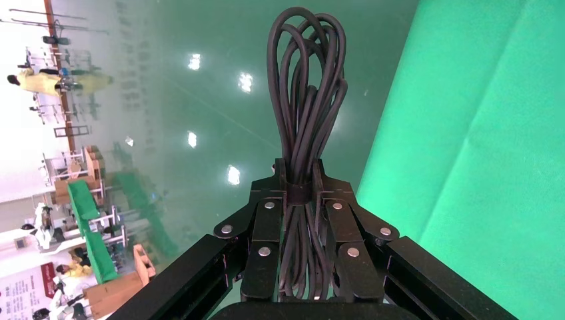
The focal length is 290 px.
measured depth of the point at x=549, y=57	28.6 cm
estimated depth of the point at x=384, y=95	41.5 cm
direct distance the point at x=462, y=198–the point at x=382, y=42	23.5 cm
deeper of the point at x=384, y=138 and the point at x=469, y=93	The point at x=384, y=138
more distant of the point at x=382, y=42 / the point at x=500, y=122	The point at x=382, y=42
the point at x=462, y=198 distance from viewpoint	37.2 cm
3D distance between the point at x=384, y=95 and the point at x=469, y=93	10.7 cm
